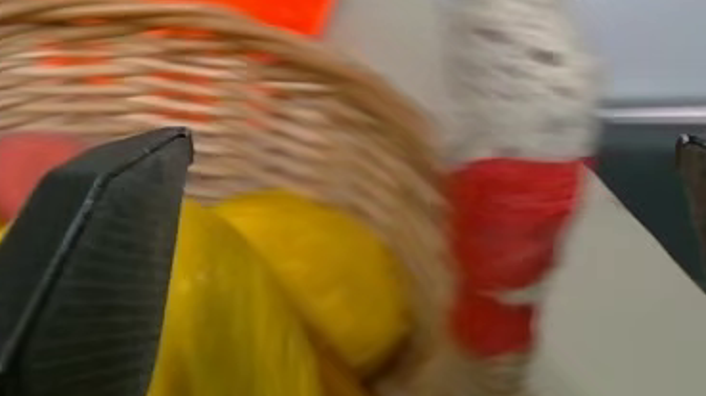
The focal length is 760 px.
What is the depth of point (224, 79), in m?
0.242
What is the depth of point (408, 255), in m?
0.215
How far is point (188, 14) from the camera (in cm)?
23.7
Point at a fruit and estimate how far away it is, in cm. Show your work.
Pixel: (341, 278)
Edges: (271, 191), (395, 347)
Size in pixels = sqrt((395 - 271)^2 + (347 - 191)^2) = 199 px
Actual size: about 5.4 cm
Depth = focal length * actual size / size in pixels = 760 * 5.4 / 199 = 20.6 cm
